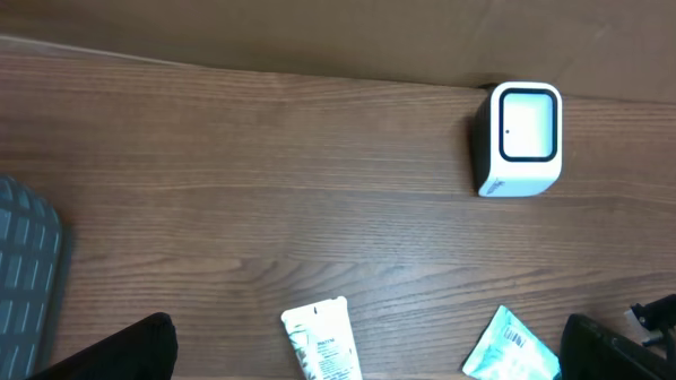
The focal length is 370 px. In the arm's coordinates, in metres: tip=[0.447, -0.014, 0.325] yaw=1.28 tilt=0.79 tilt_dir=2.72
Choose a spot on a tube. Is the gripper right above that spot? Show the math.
Tube: at (317, 322)
Spot straight below the gripper: (324, 330)
Offset right in the picture ~ -0.009 m
Offset up in the picture ~ 0.008 m
Picture right, in the arm's axes = (cos(yaw), sin(yaw)) = (cos(1.28), sin(1.28)) = (0.287, 0.958)
Picture up, in the arm's axes = (-sin(yaw), cos(yaw)) = (-0.958, 0.287)
Move = offset right * picture right + offset up * picture up = -0.009 * (0.287, 0.958) + 0.008 * (-0.958, 0.287) = (-0.010, -0.006) m
Goal = tip + move = (0.447, -0.014) + (-0.010, -0.006) = (0.437, -0.020) m
Length of the move = sqrt((-0.010)**2 + (-0.006)**2) = 0.012 m
Lined up (within 0.02 m)? 0.012 < 0.02, so yes
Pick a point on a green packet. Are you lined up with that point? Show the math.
Green packet: at (512, 362)
Spot straight below the gripper: (324, 330)
Offset right in the picture ~ 0.213 m
Offset up in the picture ~ -0.033 m
Picture right, in the arm's axes = (cos(yaw), sin(yaw)) = (cos(1.28), sin(1.28)) = (0.287, 0.958)
Picture up, in the arm's axes = (-sin(yaw), cos(yaw)) = (-0.958, 0.287)
Move = offset right * picture right + offset up * picture up = 0.213 * (0.287, 0.958) + (-0.033) * (-0.958, 0.287) = (0.093, 0.195) m
Goal = tip + move = (0.447, -0.014) + (0.093, 0.195) = (0.540, 0.181) m
Length of the move = sqrt(0.093**2 + 0.195**2) = 0.216 m
Lined up (within 0.02 m)? 0.216 >= 0.02, so no
